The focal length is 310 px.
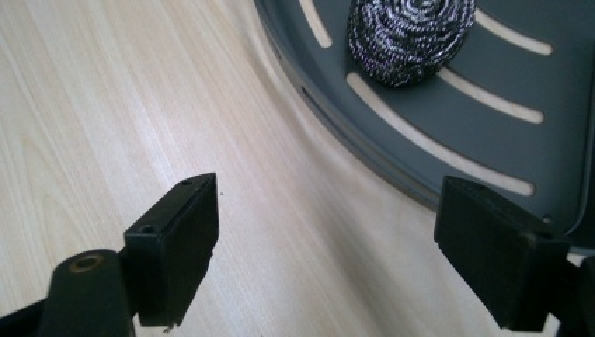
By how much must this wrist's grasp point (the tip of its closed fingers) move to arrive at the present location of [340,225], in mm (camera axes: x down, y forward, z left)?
(25, 56, -15)

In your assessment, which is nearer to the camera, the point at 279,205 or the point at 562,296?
the point at 562,296

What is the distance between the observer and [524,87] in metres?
0.17

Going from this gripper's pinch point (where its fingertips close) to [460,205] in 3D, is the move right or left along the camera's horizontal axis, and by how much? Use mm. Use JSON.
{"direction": "right", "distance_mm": 37}

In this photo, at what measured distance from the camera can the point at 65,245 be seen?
0.18m

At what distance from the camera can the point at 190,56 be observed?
0.19m

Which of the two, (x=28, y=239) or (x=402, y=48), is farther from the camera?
(x=28, y=239)

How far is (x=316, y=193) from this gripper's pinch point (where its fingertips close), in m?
0.06

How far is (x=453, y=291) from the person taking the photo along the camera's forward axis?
158 mm

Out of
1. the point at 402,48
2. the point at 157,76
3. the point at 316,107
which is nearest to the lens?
the point at 402,48

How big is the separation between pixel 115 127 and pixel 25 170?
0.207 ft

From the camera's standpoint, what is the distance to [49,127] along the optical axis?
19.4cm

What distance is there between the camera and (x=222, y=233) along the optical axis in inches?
6.88

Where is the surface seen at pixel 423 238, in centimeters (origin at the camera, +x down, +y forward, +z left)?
(3.8, 16.3, -6.8)

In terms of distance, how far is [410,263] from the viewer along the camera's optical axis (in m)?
0.16

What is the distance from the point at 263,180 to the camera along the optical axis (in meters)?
0.18

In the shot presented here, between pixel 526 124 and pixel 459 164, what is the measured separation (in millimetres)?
43

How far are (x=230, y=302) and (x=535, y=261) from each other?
14.7 centimetres

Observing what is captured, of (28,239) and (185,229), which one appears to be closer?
(185,229)

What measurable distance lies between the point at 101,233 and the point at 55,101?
93 mm

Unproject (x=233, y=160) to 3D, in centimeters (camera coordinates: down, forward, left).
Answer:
(-0.4, 18.0, 3.7)

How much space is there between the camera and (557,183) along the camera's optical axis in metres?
0.16

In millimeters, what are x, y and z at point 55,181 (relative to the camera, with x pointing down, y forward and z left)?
(8, 188, 150)

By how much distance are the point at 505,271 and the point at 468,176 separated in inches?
4.28

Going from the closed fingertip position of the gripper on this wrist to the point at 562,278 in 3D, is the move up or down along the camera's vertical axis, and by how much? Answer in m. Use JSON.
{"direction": "down", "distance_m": 0.016}

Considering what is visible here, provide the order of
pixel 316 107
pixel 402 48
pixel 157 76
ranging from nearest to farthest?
1. pixel 402 48
2. pixel 316 107
3. pixel 157 76

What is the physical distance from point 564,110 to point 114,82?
0.874 feet
